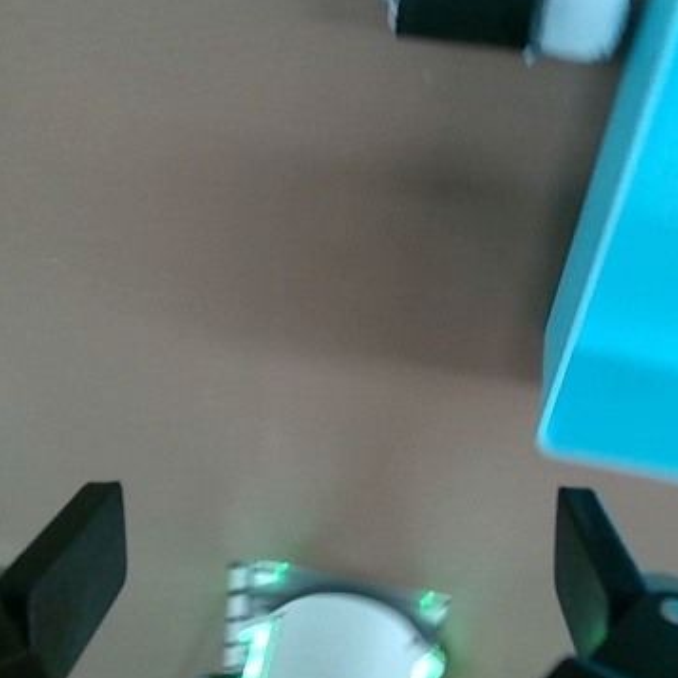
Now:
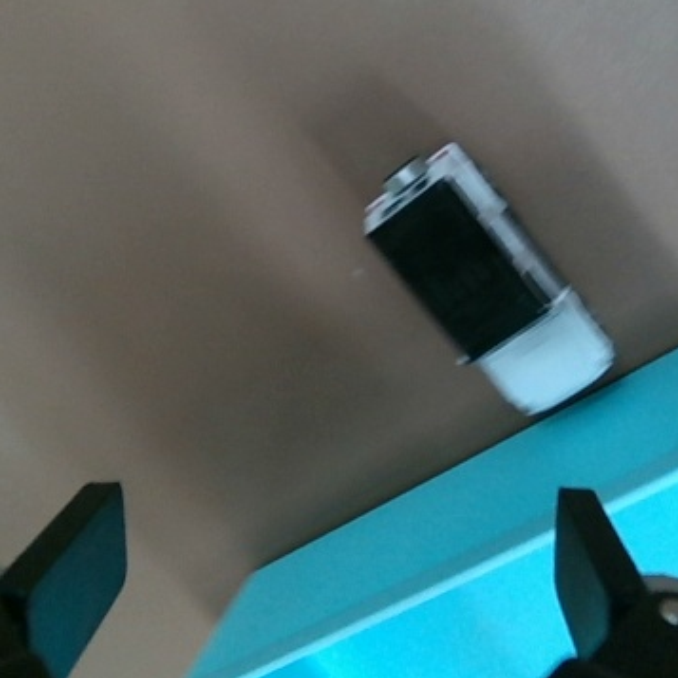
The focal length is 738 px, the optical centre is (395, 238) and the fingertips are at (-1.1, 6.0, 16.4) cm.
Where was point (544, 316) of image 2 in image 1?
out of view
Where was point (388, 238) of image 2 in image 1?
[408, 24]
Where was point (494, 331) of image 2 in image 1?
[522, 19]
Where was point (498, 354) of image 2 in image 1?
[546, 34]
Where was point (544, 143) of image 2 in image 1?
out of view
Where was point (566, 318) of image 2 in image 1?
out of view
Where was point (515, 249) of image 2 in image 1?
out of view
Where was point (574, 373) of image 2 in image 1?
out of view
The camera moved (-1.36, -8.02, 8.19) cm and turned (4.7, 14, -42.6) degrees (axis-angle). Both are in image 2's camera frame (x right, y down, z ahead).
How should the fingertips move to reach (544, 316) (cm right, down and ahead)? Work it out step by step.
In image 1: out of view, so can't triangulate
Depth ≈ 30.4 cm
Right of the camera = (x − centre x) × depth / focal length = (544 − 395) × 30.4 / 738 = 6.1 cm
Down from the camera = (y − centre y) × depth / focal length = (316 − 238) × 30.4 / 738 = 3.2 cm
From the fingertips = (right, down, depth) − fingertips = (6.1, 3.2, 30.4) − (-1.1, 6.0, 16.4) = (7.2, -2.8, 14.0) cm
Between the fingers? no
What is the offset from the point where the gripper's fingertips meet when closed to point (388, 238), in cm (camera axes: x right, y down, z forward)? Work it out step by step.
In image 1: (408, 24)
Lens distortion: small
Without the rotation = (408, 24) rotated by (-4.7, -14, 42.6) degrees = (362, 83)
Parallax in y = 83 − 238 = -155 px
Pixels from centre = 83 − 238 = -155 px
Depth = (focal length × move down − pixels from centre × move ahead) / parallax = (738 × (-8.02) − (-155) × 8.19) / (-155) = (-5918.76 − (-1269.45)) / (-155) = -4649.31 / (-155) = 30.0 cm
Right of the camera = (x − centre x) × depth / focal length = (388 − 395) × 30.0 / 738 = -0.3 cm
Down from the camera = (y − centre y) × depth / focal length = (238 − 238) × 30.0 / 738 = 0.0 cm
From the fingertips = (right, down, depth) − fingertips = (-0.3, 0.0, 30.0) − (-1.1, 6.0, 16.4) = (0.8, -6.0, 13.6) cm
Between the fingers? no
